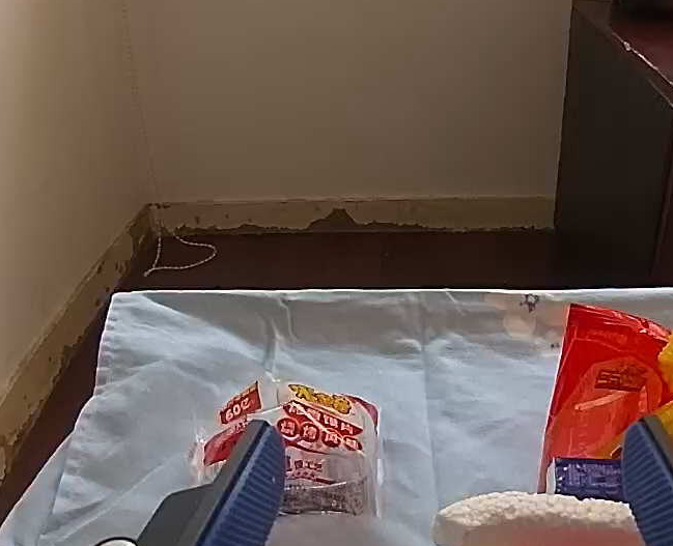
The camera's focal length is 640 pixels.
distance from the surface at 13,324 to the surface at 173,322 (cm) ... 79.2
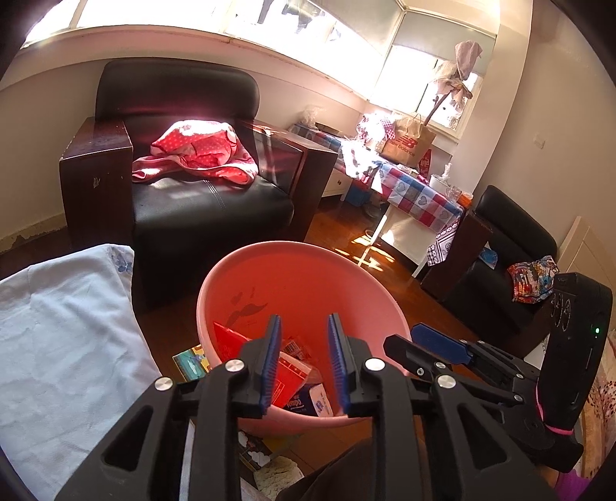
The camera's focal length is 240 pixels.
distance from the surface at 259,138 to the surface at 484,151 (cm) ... 156.9
